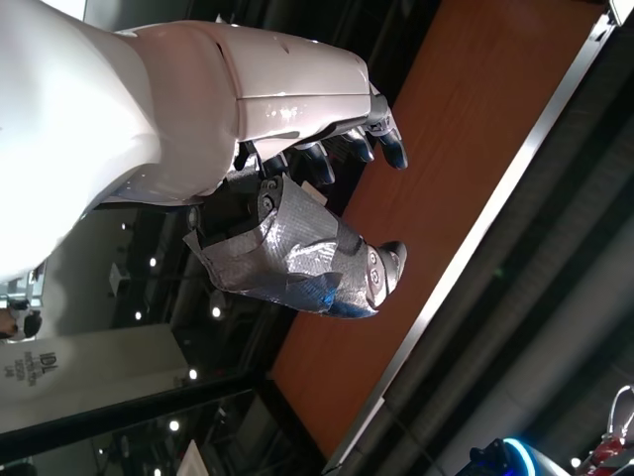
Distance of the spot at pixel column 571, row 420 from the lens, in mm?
The depth is 2417 mm.
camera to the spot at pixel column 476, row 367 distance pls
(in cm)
Approximately 281.7 cm.
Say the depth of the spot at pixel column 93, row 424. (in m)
Close to 0.683 m.
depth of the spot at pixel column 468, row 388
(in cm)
It's about 285.2 cm away.
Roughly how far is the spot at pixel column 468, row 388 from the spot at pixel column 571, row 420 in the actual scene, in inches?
They're about 25.9 in apart.
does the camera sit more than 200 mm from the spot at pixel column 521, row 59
yes
